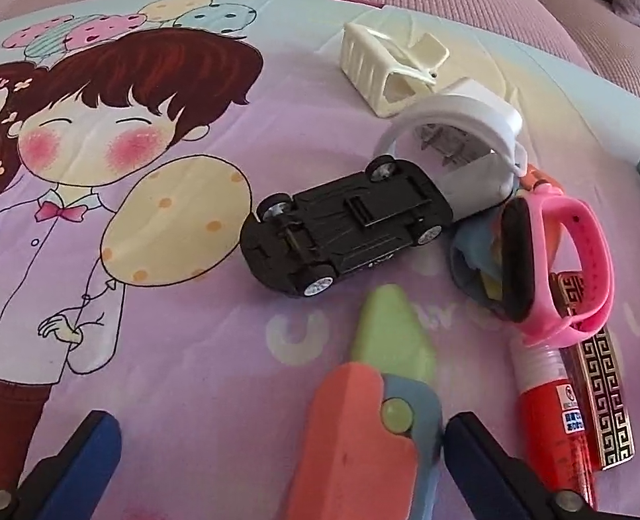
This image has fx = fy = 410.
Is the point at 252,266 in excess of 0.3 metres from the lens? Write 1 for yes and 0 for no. 0
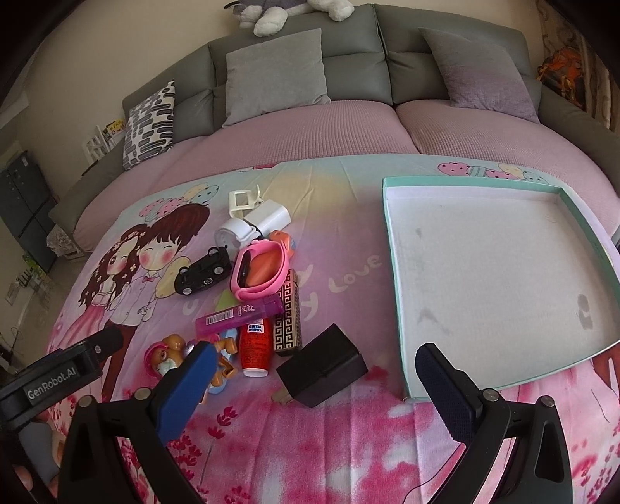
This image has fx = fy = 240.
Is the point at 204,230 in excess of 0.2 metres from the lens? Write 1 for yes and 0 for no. 1
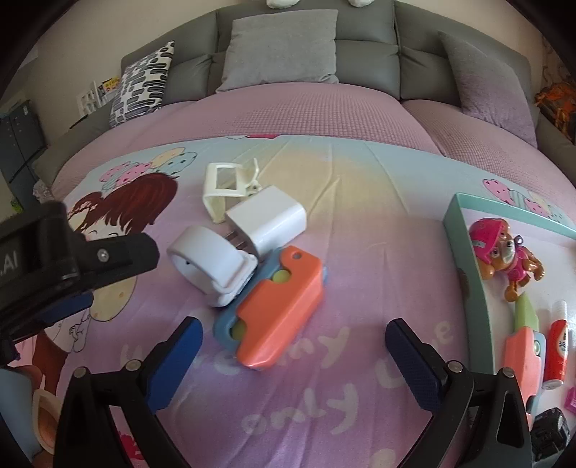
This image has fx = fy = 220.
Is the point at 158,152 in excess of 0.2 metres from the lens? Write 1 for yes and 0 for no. 1
